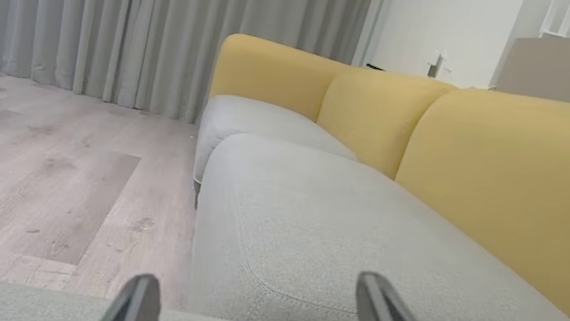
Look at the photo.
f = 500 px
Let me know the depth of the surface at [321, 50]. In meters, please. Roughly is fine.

3.81 m

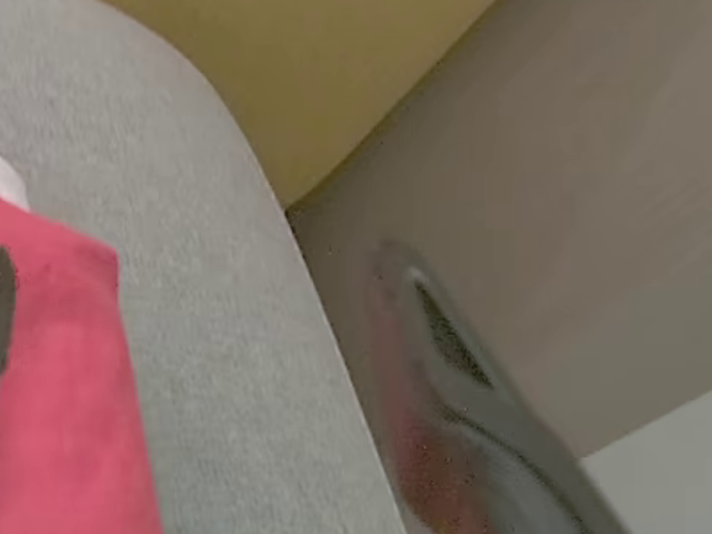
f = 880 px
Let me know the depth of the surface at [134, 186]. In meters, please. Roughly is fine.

0.30 m

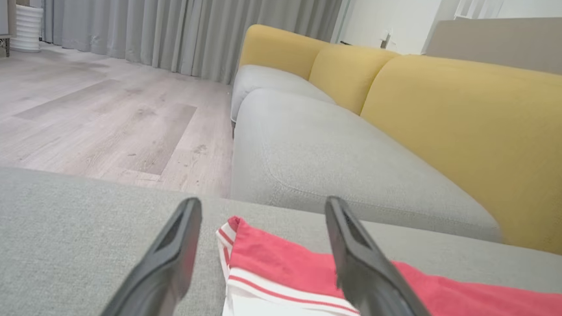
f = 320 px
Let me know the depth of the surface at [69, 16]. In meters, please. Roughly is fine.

3.18 m

